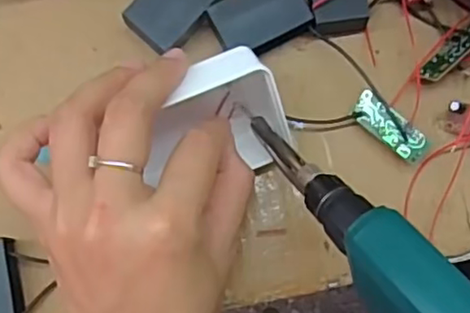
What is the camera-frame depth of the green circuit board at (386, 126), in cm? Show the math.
Edges: (356, 101), (425, 155)
Physical span across the line of sight ≈ 4.6 cm
Apparent span = √((425 - 356)² + (155 - 101)²) = 88 px
Focal length ≈ 620 px
Distance = focal length · physical span / apparent span = 620 · 4.6 / 88 = 32.4 cm
